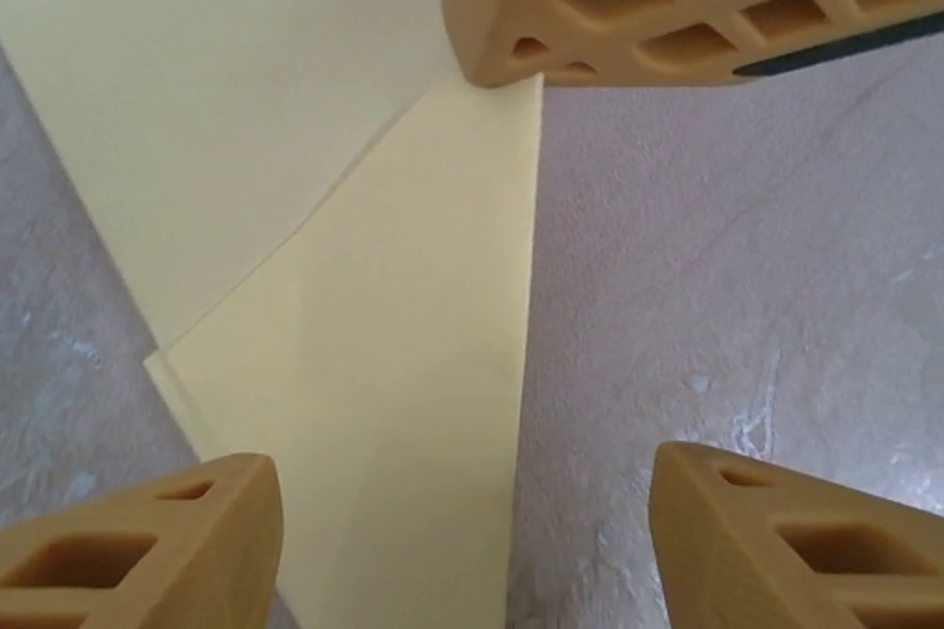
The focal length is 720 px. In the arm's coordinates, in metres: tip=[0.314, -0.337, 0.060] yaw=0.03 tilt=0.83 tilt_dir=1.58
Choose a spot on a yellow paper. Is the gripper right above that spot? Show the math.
Yellow paper: pixel (364, 356)
Where the gripper would land: (455, 482)
Error right in the picture ≈ -0.016 m
Error up in the picture ≈ 0.021 m
Picture right, in the arm's axes = (cos(yaw), sin(yaw)) = (cos(0.03), sin(0.03)) = (1.000, 0.030)
Picture up, in the arm's axes = (-sin(yaw), cos(yaw)) = (-0.030, 1.000)
Move = error right × picture right + error up × picture up = -0.016 × (1.000, 0.030) + 0.021 × (-0.030, 1.000) = (-0.017, 0.021) m
New position = tip + move = (0.314, -0.337) + (-0.017, 0.021) = (0.297, -0.316) m
Distance to move = √((-0.017)² + 0.021²) = 0.027 m
Lined up (within 0.02 m)? 0.027 ≥ 0.02, so no
